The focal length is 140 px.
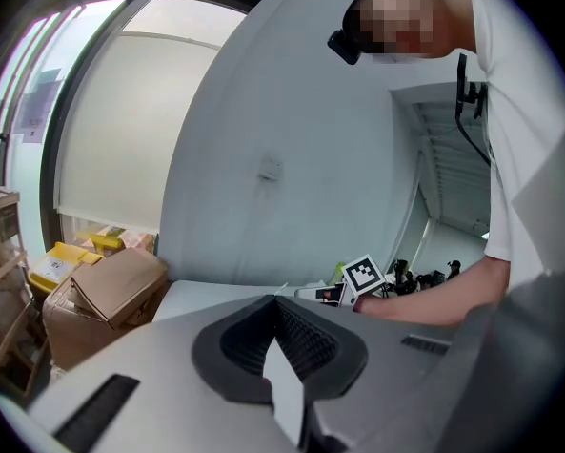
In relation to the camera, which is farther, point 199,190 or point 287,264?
point 287,264

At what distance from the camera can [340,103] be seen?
0.626 meters

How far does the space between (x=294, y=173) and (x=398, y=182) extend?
1298 millimetres

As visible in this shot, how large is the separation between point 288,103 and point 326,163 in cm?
33.9

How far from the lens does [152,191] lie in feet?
1.931

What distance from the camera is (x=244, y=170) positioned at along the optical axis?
20.38 inches

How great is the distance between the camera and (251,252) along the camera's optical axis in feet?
2.096

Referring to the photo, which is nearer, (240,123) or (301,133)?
(240,123)

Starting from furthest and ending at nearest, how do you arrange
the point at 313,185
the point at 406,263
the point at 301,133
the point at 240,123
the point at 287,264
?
the point at 406,263 → the point at 287,264 → the point at 313,185 → the point at 301,133 → the point at 240,123

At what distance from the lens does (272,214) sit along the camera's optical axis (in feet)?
2.077

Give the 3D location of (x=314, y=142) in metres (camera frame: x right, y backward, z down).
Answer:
(0.157, -0.626, -0.400)

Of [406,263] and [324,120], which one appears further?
[406,263]

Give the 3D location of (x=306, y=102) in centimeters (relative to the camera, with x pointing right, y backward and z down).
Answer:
(11.6, -54.1, -56.9)

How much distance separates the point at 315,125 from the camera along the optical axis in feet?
1.971

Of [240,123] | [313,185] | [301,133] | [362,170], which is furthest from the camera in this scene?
[362,170]

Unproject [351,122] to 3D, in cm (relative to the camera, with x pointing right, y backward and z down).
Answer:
(40.6, -69.7, -60.5)

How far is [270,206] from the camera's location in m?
0.618

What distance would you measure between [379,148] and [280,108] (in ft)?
2.765

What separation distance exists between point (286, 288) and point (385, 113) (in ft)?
4.808

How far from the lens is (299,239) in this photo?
2.488 ft

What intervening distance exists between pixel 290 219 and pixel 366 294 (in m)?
0.494

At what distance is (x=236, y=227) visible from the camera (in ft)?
1.874

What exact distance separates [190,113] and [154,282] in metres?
0.567
